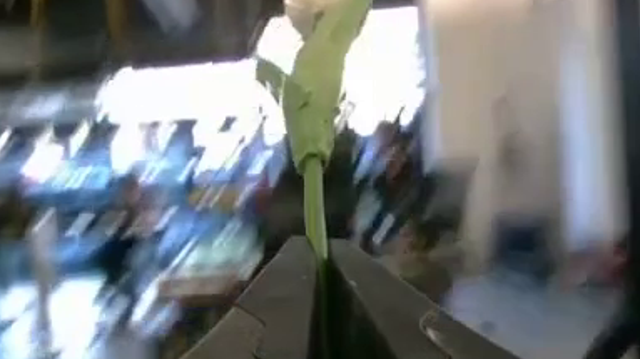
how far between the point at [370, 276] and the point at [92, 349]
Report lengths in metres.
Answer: 3.870
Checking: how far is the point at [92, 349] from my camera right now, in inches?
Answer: 136.6
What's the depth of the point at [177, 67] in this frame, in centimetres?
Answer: 400.5
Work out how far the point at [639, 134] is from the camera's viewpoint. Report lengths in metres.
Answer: 0.596
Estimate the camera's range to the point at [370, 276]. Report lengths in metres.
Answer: 0.088
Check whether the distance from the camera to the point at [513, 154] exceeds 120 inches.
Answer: yes
